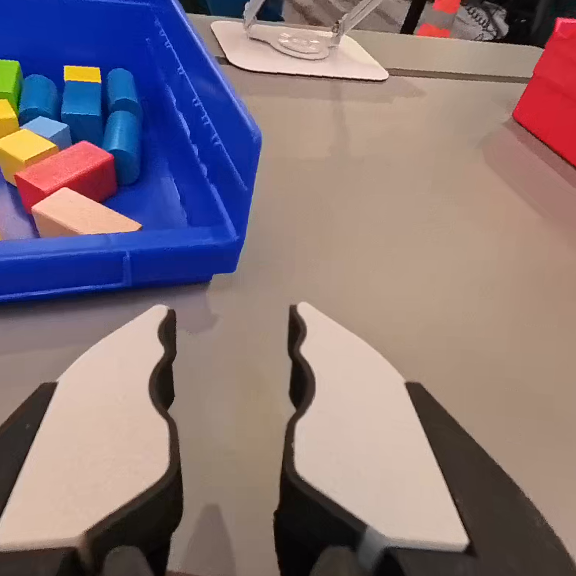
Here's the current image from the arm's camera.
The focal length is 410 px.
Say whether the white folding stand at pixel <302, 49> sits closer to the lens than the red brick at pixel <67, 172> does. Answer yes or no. no
